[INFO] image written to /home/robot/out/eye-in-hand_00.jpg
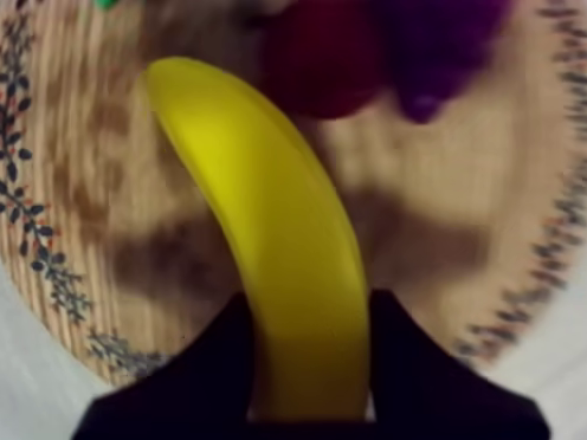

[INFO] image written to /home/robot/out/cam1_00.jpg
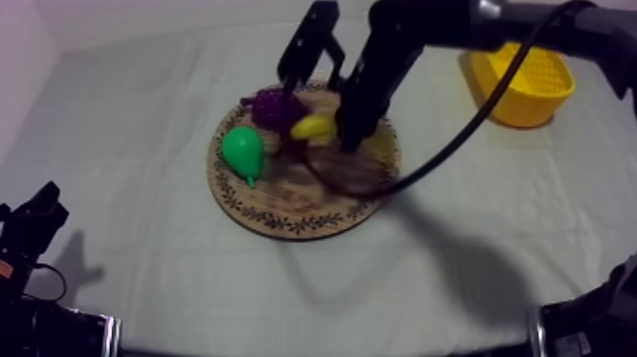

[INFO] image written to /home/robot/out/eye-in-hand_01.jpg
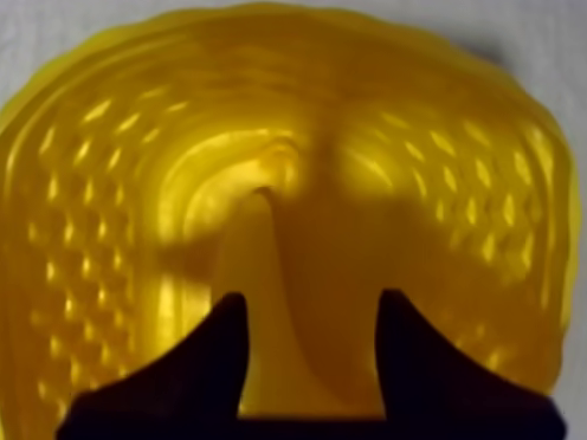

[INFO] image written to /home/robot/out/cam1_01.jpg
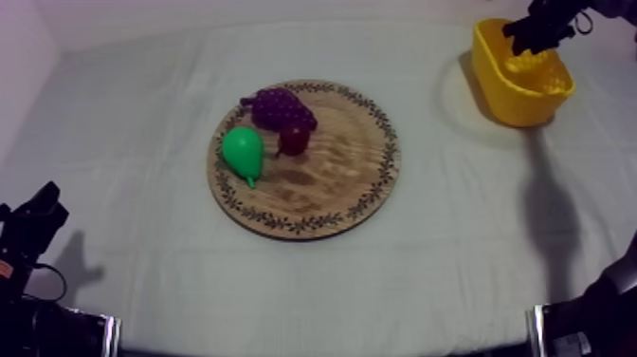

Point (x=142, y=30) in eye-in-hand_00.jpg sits 17.8 cm from the camera.
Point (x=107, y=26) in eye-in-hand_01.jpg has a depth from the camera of 20.9 cm.
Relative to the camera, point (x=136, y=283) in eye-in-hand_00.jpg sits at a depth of 19.4 cm.
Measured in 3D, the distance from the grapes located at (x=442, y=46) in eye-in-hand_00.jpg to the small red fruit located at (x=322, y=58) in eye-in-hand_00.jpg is 4.4 cm.
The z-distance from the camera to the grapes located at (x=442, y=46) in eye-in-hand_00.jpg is 15.2 cm.
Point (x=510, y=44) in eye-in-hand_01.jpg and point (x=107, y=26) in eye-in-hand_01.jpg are 21.3 cm apart.
